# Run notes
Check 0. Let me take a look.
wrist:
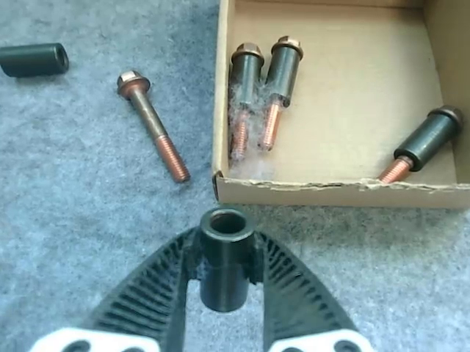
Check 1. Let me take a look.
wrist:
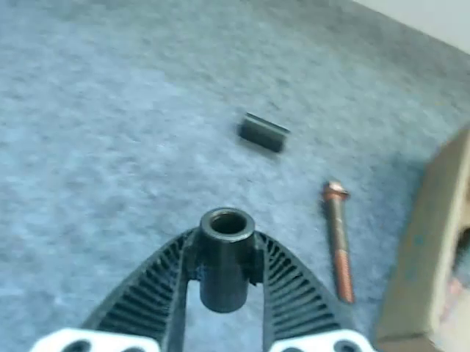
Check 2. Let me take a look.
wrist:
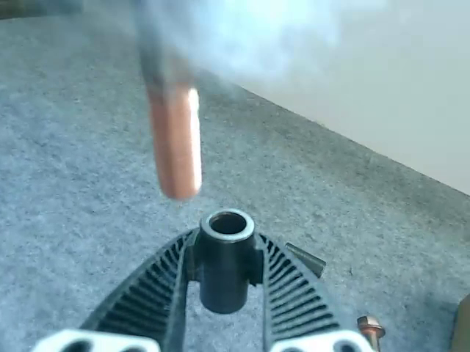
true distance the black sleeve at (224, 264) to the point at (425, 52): 36.5 cm.
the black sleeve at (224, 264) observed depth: 11.0 cm.
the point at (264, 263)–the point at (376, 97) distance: 36.7 cm.
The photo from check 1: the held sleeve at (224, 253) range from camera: 10.8 cm.
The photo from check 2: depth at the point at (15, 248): 23.3 cm.
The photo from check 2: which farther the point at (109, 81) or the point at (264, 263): The point at (109, 81).
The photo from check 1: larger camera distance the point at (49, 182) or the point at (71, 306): The point at (49, 182).
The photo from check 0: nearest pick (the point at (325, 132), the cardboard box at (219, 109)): The cardboard box at (219, 109).
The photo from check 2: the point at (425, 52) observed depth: 36.2 cm.
